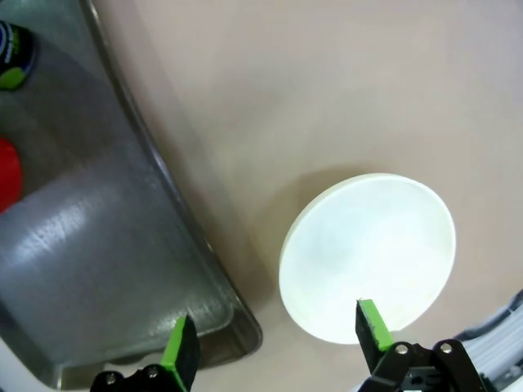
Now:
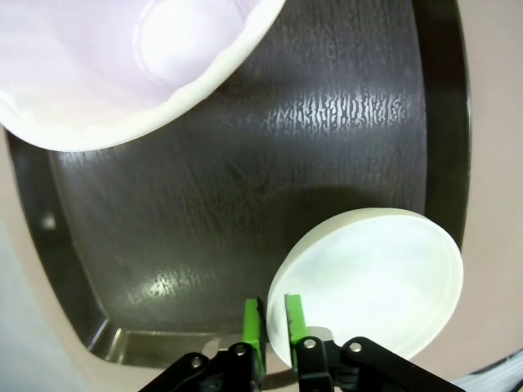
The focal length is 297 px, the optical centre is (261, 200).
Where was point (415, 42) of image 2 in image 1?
[109, 98]
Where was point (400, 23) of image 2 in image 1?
[93, 90]
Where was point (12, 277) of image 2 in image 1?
out of view
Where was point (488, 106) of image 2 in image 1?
[217, 105]
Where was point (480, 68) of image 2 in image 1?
[190, 72]
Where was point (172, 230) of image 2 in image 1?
[43, 294]
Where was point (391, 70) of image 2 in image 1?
[99, 135]
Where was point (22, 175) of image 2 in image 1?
out of view
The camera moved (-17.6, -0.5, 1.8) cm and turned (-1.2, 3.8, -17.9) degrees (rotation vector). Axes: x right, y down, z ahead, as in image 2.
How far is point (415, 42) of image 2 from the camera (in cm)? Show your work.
Match in image 1: (109, 98)
Lens distortion: too large to triangulate
Depth by eye ≈ 14.3 cm
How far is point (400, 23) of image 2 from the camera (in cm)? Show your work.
Match in image 1: (93, 90)
Lens distortion: too large to triangulate
Depth by eye ≈ 13.9 cm
